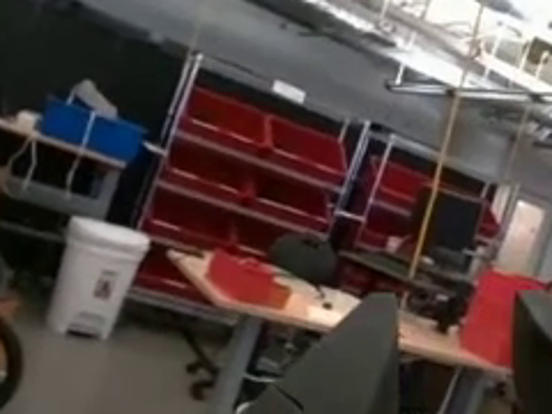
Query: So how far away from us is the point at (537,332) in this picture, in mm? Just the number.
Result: 88
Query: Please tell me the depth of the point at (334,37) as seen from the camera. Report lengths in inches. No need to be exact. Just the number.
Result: 206
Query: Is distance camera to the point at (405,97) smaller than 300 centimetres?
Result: No
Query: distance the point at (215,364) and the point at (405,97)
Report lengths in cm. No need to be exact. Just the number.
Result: 244
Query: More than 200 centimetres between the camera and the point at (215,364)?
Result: Yes
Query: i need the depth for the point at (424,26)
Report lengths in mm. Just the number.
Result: 4816
